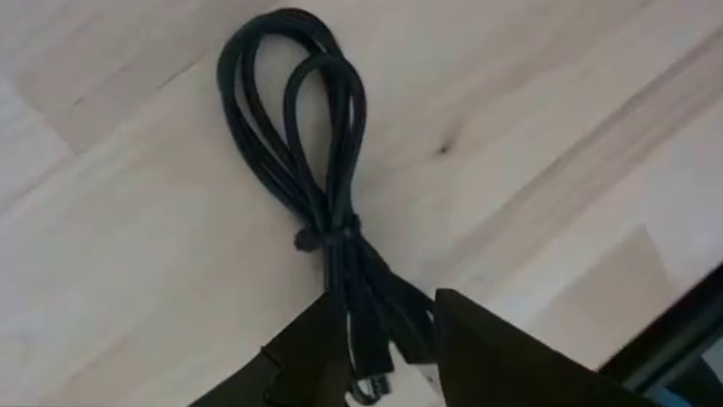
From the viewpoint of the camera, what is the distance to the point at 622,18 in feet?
0.54

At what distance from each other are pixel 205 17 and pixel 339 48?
36mm

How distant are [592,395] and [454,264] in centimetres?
10.6

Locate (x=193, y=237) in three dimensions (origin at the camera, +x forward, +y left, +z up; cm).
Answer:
(13.7, 4.8, -1.0)

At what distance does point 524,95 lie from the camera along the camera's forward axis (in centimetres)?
16.1

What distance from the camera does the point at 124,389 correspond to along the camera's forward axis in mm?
140

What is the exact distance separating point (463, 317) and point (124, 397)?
0.11 m

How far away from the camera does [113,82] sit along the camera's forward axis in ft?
0.40

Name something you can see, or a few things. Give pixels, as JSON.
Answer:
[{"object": "black cable", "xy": [332, 223]}]

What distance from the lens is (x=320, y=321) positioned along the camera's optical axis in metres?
0.09

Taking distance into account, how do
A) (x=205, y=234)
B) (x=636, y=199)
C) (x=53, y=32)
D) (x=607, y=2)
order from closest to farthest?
(x=53, y=32) < (x=205, y=234) < (x=607, y=2) < (x=636, y=199)

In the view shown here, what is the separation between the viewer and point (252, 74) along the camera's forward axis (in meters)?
0.13

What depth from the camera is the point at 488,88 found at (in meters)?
0.16

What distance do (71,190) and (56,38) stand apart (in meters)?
0.04

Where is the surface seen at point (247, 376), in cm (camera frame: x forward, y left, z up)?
(6.4, 1.6, -2.3)

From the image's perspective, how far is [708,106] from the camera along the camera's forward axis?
187 mm

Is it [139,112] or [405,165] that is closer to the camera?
[139,112]
